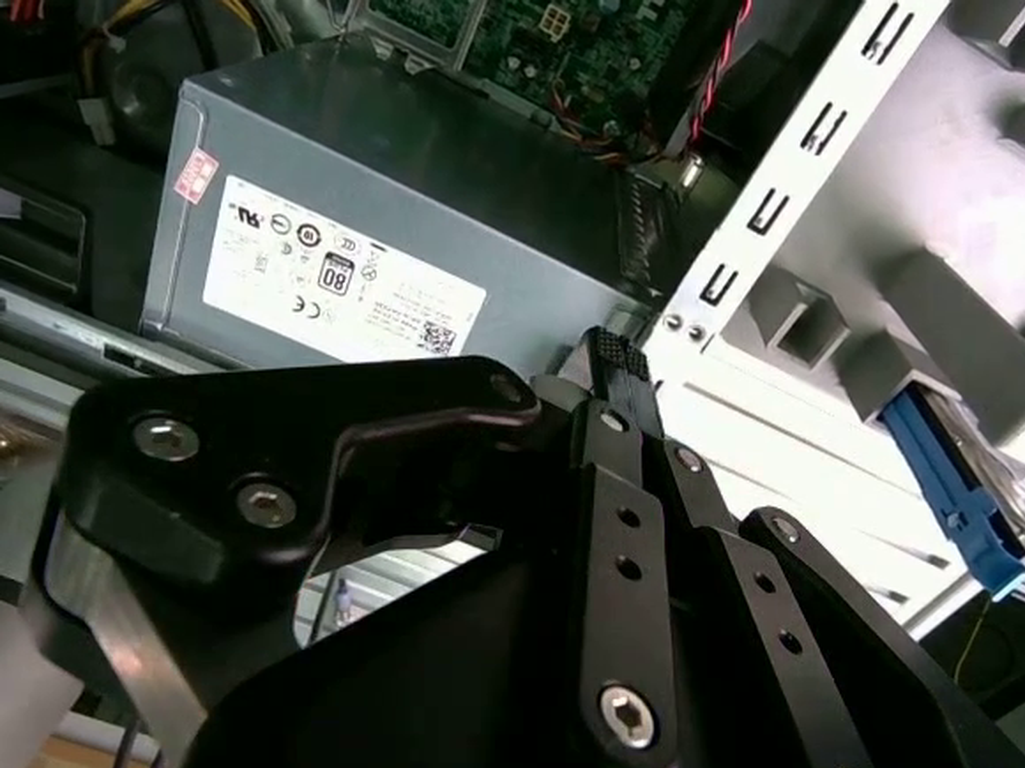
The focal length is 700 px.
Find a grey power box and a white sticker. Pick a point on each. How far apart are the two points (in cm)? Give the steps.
Grey power box: pixel (359, 210), depth ≈ 19.4 cm
White sticker: pixel (301, 274), depth ≈ 20.5 cm
Difference in the image plane ≈ 2.6 cm
Depth difference = 20.5 - 19.4 = 1.1 cm
Straight-line distance = √(difference in the image plane² + depth difference²) = √(2.6² + 1.1²) = 2.8 cm
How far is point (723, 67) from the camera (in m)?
0.162
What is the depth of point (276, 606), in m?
0.072
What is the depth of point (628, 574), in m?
0.087
